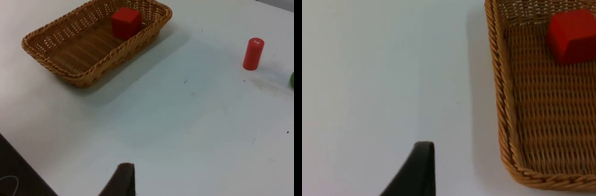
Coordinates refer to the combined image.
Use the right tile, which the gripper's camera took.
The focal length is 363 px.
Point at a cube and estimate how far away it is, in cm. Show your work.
Pixel: (574, 35)
Edges: (572, 11), (580, 63)
Size in pixels = sqrt((580 - 572)**2 + (63 - 11)**2) = 53 px
True size ~ 6.9 cm
Depth = focal length * true size / size in pixels = 363 * 6.9 / 53 = 47.3 cm
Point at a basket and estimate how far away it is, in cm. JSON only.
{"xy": [495, 66], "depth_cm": 42.9}
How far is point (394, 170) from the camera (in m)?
0.411
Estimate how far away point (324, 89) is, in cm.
48.2
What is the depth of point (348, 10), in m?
0.582
